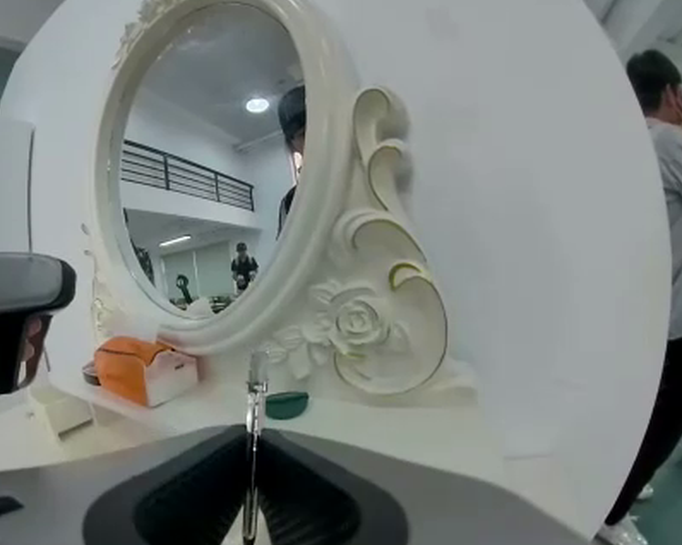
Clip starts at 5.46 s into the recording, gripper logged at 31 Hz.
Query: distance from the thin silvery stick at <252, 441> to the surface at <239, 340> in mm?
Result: 222
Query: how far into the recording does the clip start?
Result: The clip starts 5.46 s into the recording.
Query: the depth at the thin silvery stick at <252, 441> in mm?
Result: 85
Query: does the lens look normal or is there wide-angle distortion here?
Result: There's clear wide-angle distortion, with straight edges bending into curves.
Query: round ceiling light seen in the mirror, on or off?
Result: On
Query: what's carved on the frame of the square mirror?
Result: The mirror's oval, not square; it has a carved rose and scrolls.
